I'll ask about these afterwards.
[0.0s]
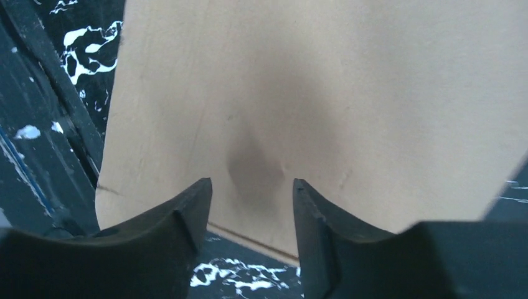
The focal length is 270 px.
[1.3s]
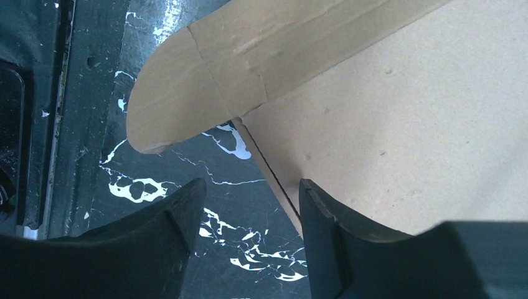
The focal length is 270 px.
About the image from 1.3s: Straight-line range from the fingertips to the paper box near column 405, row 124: 92mm.
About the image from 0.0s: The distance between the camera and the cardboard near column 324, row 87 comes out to 154mm.
